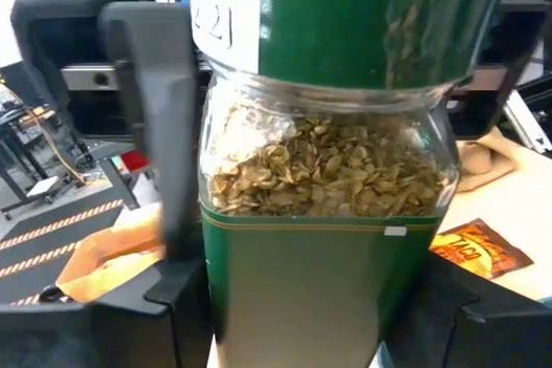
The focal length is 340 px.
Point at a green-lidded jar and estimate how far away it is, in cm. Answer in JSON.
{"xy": [329, 173], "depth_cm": 5.9}
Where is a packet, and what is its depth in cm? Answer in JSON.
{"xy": [469, 245], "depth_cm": 37.6}
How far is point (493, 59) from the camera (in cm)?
13.1
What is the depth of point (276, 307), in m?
0.074
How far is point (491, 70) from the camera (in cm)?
13.2
